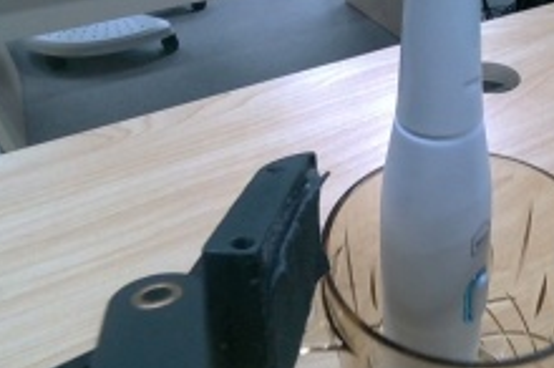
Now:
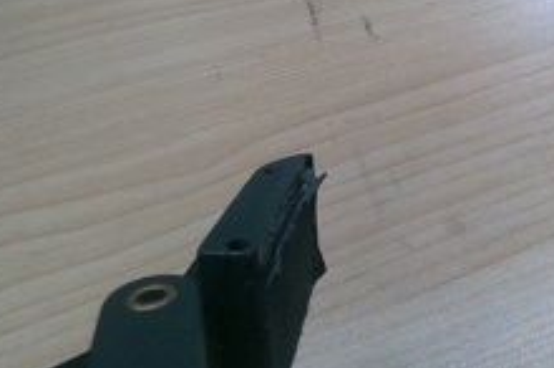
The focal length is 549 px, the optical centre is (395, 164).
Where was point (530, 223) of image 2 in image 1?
out of view
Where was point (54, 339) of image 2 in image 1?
out of view
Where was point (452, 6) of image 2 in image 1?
out of view
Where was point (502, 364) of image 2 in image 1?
out of view
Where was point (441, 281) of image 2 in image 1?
out of view
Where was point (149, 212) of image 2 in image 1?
out of view
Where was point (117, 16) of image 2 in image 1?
out of view
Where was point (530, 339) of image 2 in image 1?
out of view
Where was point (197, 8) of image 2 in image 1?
out of view
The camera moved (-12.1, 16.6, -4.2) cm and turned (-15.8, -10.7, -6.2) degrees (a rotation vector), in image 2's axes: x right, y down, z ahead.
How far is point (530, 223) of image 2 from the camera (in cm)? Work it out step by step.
In image 1: out of view, so can't triangulate
Depth by eye ≈ 16.7 cm
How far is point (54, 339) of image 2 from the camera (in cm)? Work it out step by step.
In image 1: out of view, so can't triangulate
Depth by eye ≈ 15.5 cm
